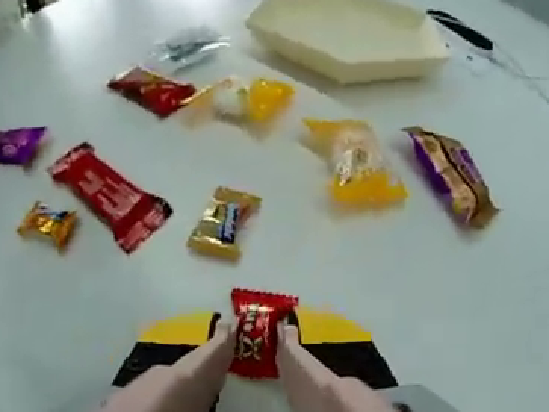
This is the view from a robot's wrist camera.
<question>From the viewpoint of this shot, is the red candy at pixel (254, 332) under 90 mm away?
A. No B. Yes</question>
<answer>A</answer>
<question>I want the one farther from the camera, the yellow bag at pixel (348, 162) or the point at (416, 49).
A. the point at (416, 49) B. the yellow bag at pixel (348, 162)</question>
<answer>A</answer>
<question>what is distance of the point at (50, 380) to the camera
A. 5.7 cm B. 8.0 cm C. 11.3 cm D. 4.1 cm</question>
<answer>C</answer>
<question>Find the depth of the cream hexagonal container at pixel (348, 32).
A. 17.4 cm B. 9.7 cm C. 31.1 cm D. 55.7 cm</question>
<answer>C</answer>
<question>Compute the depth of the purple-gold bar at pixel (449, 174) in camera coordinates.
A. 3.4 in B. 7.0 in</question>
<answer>B</answer>
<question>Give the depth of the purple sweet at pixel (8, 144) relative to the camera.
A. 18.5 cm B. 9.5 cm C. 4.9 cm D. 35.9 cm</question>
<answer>A</answer>
